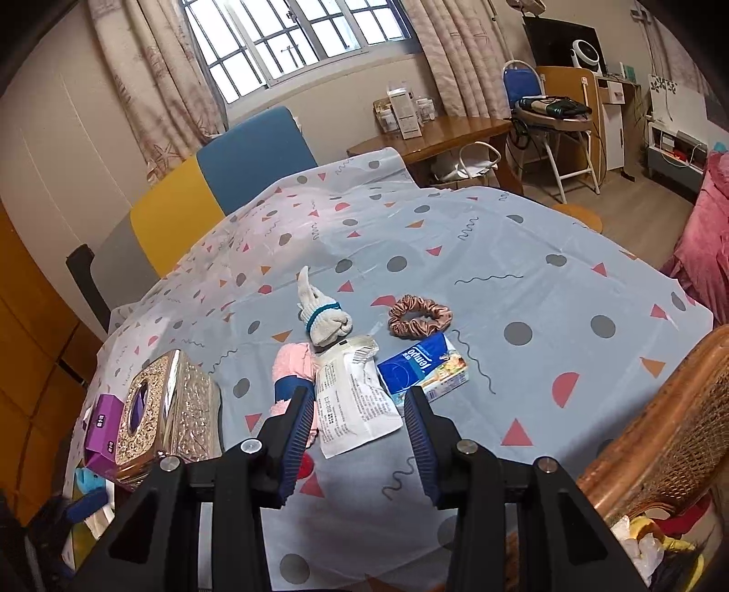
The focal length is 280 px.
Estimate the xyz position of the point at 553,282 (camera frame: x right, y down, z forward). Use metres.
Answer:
(0.237, -0.043, 0.276)

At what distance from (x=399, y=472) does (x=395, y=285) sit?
247 mm

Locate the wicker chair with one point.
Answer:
(660,432)

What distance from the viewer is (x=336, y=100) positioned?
100.7cm

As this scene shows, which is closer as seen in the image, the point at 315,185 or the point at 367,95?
the point at 315,185

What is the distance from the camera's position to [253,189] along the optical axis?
877mm

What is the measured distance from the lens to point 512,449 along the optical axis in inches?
7.29

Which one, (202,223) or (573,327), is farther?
(202,223)

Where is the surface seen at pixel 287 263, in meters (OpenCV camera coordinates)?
(-0.136, -0.105, 0.521)

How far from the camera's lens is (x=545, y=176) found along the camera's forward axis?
131.1 centimetres

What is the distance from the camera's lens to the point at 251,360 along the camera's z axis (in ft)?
1.29

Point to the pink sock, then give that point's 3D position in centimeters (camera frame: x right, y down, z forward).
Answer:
[292,364], at (-7.3, 5.2, 30.4)

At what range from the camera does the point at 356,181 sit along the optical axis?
0.72 meters

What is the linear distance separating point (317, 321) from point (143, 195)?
49.89 inches

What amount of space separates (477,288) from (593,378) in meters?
0.18

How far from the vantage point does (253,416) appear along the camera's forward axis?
0.32 metres

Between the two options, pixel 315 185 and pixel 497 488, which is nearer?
pixel 497 488

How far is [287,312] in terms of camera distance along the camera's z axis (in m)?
0.44

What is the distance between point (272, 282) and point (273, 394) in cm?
25.4
